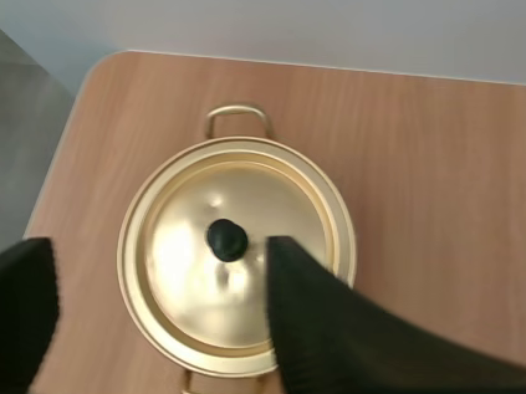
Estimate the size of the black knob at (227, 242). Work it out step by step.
Real span ≈ 2.9 cm
Edge pixels: (227, 219), (227, 261)
Apparent span = 261 - 219 = 42 px
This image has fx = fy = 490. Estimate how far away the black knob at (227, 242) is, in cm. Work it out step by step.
Depth = focal length * real span / apparent span = 490 * 2.9 / 42 = 33.8 cm
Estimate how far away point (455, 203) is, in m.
0.392
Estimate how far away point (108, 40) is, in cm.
53.0
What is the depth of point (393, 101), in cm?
44.2
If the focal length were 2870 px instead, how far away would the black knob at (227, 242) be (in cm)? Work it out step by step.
Depth = focal length * real span / apparent span = 2870 * 2.9 / 42 = 198.2 cm
